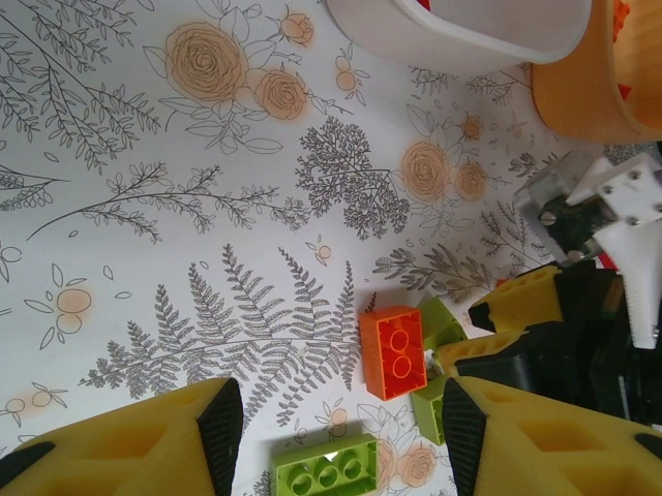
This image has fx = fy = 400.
Check whether the long green lego at (327, 468) lies at a greater depth than the surface at (78, 244). Write 1 for yes and 0 for no. Answer: 1
Compared with the surface at (442, 262), is the surface at (281, 19) farther from the camera? Write 1 for yes and 0 for no. Answer: 0
How far off is the surface at (266, 397) from whoever took this picture? Round it. Answer: 0.22 m.
Distance of the surface at (539, 37) from the lens? Round it. Answer: Approximately 0.25 m.
Are the camera and the surface at (348, 391) separated by more than 0.5 m? Write 1 for yes and 0 for no. Answer: 0
